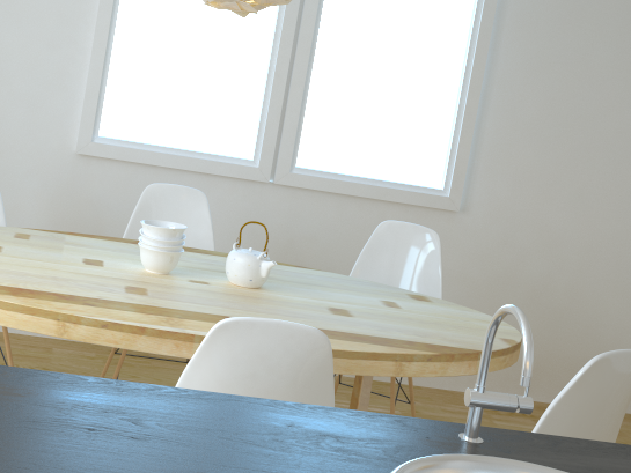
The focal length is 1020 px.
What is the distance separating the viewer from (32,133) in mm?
4670

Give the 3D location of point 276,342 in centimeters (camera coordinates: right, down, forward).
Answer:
(-9, 23, 225)

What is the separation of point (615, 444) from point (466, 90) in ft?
11.6

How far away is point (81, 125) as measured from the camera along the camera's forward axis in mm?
4660

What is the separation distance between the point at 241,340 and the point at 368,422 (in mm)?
746

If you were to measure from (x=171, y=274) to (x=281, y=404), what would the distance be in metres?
1.83

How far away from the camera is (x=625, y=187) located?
17.5 ft

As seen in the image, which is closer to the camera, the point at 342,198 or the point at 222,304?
the point at 222,304

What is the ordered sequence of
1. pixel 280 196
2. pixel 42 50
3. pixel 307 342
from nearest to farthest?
pixel 307 342 → pixel 42 50 → pixel 280 196

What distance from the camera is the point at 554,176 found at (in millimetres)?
5231

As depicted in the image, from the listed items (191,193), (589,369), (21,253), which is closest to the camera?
(589,369)

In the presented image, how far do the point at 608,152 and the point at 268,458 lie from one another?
169 inches

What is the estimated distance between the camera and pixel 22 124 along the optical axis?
465 centimetres

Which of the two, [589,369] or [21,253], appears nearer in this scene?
[589,369]

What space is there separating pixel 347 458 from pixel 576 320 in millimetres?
4218

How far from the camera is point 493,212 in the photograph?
5202mm

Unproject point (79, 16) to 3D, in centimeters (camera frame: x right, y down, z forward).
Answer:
(-109, -102, 461)

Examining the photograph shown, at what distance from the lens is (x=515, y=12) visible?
198 inches

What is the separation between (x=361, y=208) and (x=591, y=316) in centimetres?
132

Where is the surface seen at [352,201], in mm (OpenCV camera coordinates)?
(178, -172, 5045)

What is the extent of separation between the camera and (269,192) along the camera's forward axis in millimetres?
4951

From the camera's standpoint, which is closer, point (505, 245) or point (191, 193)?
point (191, 193)

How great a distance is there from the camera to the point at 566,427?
8.55ft
